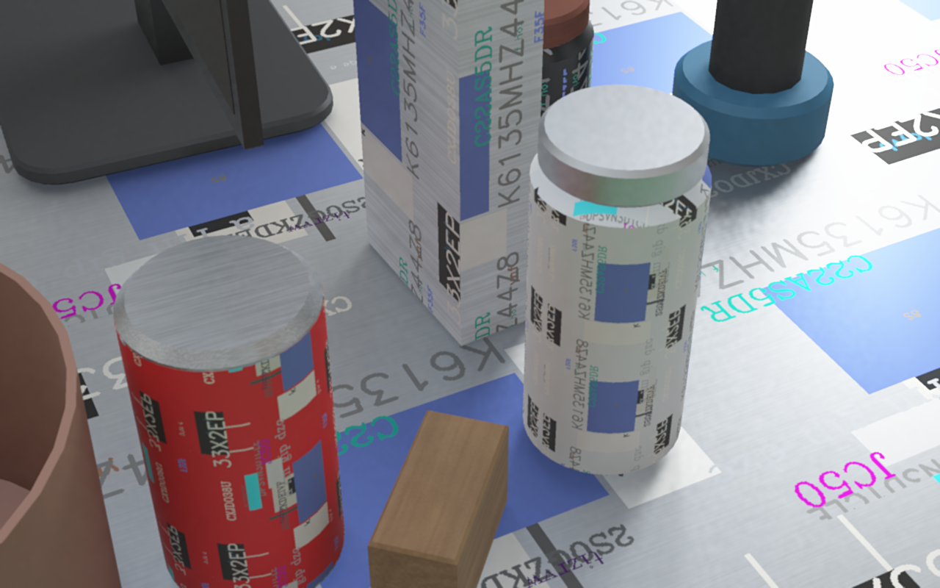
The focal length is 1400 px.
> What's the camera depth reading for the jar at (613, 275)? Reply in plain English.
In this image, the depth of the jar at (613, 275) is roughly 478 millimeters.
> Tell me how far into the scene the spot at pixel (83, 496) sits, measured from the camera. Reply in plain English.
Along the camera's viewing axis, the spot at pixel (83, 496) is 421 millimeters out.
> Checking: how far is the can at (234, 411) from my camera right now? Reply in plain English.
The z-distance from the camera to the can at (234, 411) is 431 millimeters.
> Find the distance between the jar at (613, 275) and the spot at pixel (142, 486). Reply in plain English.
Straight-line distance, the jar at (613, 275) to the spot at pixel (142, 486): 204 millimeters.
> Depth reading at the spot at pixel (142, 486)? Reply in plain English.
The spot at pixel (142, 486) lies at roughly 543 millimeters from the camera.
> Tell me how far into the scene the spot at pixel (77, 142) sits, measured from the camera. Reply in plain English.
The distance between the camera and the spot at pixel (77, 142) comes out to 715 millimeters.
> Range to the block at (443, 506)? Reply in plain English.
Looking through the camera, the block at (443, 506) is about 478 millimeters away.
